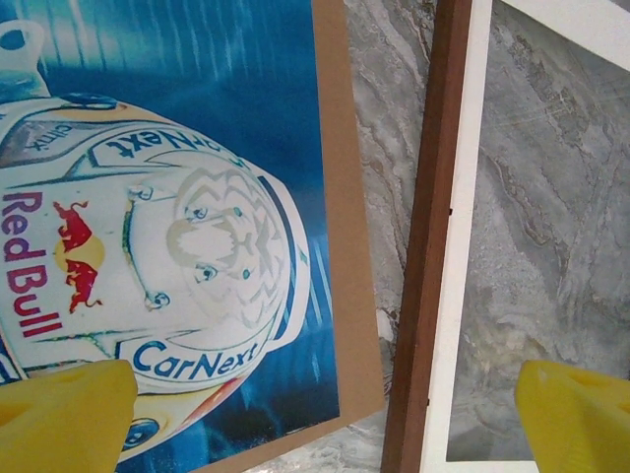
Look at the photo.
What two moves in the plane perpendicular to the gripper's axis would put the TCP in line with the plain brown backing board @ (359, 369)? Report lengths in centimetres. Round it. right by 2 and down by 8
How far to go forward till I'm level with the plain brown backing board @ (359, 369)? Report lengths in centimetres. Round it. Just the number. 9
